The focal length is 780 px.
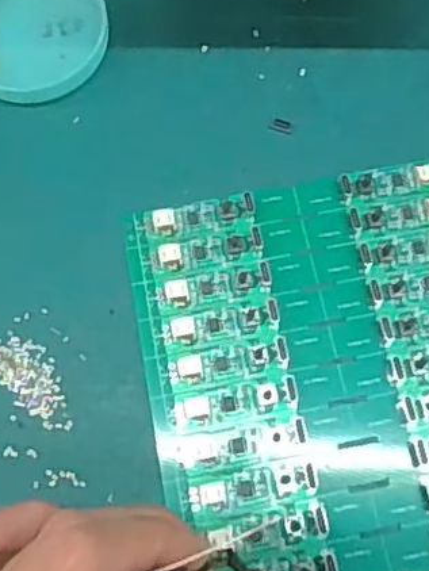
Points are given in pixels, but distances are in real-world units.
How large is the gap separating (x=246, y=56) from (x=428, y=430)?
0.533 feet

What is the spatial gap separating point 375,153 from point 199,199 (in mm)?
73

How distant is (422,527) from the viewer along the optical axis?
0.273 m

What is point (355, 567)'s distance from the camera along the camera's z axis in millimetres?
271

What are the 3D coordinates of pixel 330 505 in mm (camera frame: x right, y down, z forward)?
(39, 72, 275)

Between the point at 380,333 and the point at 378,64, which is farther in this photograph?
the point at 378,64

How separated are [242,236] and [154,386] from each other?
6.4 cm

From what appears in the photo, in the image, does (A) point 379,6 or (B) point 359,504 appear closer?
(B) point 359,504

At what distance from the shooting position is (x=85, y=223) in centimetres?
30.0

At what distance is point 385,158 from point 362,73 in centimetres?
4.0

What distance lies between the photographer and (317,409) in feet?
0.925

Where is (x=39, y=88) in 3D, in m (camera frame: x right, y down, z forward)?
(-0.072, -0.081, 0.315)

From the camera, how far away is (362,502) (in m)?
0.275

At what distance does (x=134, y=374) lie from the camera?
0.287 metres

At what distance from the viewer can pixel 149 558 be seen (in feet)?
0.722

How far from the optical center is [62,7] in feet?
1.057

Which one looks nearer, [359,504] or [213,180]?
[359,504]

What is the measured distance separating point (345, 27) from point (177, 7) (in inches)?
2.88

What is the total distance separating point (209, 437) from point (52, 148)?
12.7cm

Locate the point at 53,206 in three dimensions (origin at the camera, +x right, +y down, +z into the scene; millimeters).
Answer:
(-63, -31, 303)

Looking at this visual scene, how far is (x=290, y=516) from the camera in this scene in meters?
0.274
